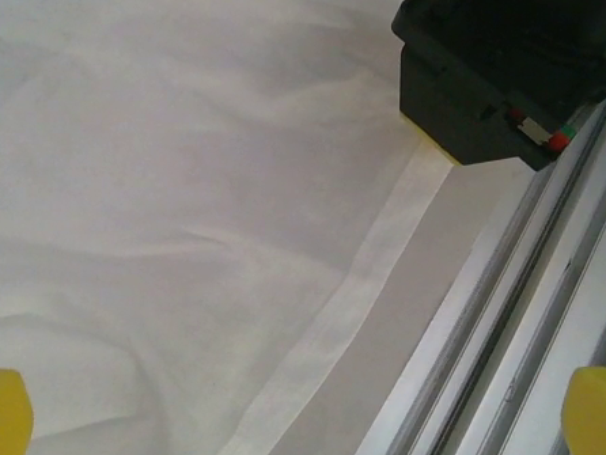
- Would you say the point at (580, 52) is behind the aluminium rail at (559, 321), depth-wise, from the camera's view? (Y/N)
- N
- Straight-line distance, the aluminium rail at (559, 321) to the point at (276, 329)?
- 13.5 cm
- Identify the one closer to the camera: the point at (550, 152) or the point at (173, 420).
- The point at (550, 152)
